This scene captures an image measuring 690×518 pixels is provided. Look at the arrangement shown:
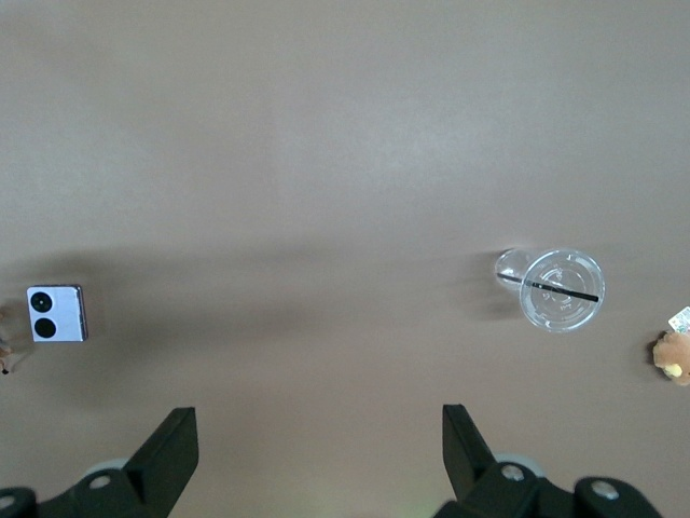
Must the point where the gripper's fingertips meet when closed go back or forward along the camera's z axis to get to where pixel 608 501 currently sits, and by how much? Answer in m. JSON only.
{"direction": "back", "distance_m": 0.072}

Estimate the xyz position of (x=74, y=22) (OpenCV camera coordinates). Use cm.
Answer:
(-36.9, -32.2, 55.9)

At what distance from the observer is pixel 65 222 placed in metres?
0.606

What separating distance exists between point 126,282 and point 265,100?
0.337 meters

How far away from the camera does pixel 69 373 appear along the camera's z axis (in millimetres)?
646

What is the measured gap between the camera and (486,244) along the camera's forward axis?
1.991 ft

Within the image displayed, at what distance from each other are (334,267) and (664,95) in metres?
0.516

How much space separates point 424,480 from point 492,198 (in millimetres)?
461

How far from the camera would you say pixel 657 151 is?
0.584 metres

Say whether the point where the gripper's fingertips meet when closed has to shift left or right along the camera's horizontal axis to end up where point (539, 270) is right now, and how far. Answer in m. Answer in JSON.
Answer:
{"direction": "right", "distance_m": 0.238}

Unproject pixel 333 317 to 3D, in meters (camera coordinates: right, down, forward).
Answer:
(-0.021, 0.086, 0.627)

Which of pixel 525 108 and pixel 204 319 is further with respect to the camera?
pixel 204 319

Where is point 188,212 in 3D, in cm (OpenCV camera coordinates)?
(-23.1, -7.0, 60.2)

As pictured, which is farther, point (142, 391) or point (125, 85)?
point (142, 391)

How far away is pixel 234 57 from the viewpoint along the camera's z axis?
1.856 feet

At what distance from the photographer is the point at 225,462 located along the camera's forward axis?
2.199 ft

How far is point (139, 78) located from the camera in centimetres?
57.1

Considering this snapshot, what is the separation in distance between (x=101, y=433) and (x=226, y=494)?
8.83 inches

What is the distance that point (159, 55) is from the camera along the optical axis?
0.566 meters

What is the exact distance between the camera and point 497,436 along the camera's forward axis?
65.9 centimetres

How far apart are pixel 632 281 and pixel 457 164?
317mm

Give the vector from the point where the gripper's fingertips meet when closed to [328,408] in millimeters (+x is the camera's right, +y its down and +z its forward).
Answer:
(-19, 171, 489)

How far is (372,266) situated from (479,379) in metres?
0.244

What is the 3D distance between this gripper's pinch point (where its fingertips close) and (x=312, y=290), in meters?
0.459
